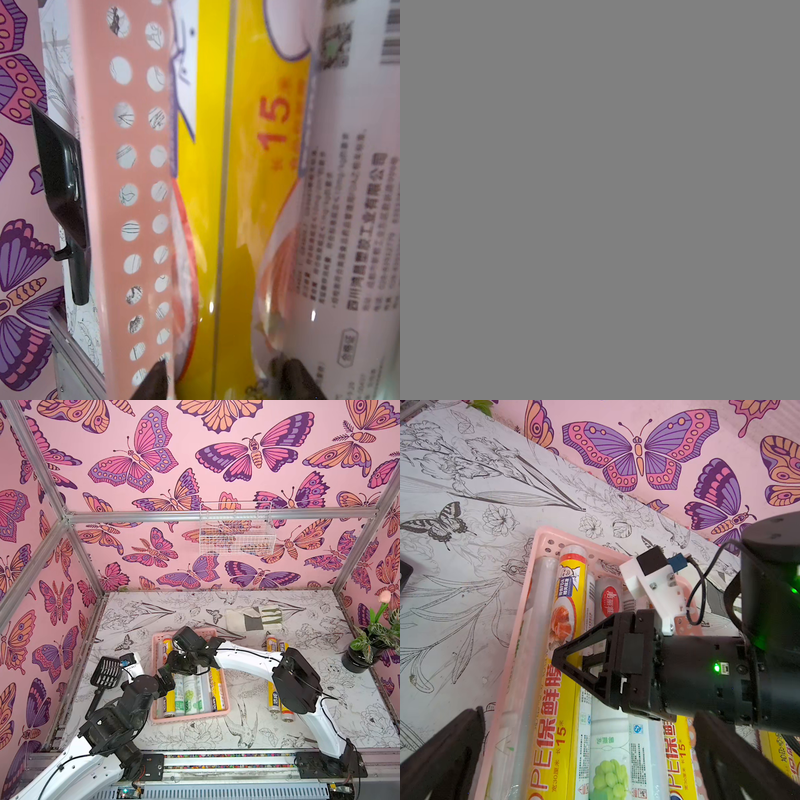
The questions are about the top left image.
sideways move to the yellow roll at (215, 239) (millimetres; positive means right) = -4
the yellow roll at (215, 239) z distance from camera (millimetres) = 66
